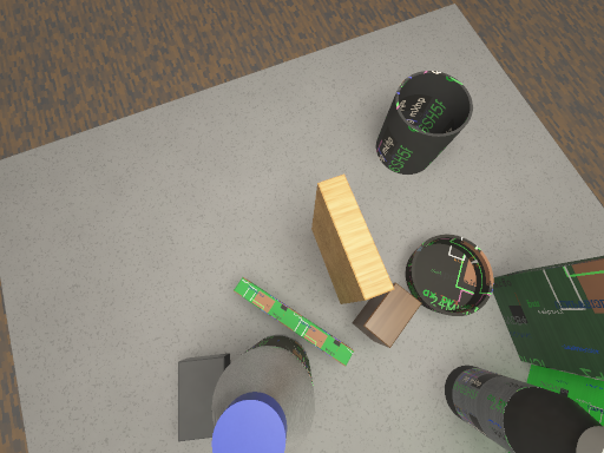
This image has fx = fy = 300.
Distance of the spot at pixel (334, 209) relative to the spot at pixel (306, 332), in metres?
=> 0.121 meters.
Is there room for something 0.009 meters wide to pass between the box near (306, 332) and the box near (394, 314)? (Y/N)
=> Y.
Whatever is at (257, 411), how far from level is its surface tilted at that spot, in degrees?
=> 0°.
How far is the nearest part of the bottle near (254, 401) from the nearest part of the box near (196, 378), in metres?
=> 0.015 meters.
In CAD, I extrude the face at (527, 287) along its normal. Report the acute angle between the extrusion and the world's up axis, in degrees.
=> 90°.
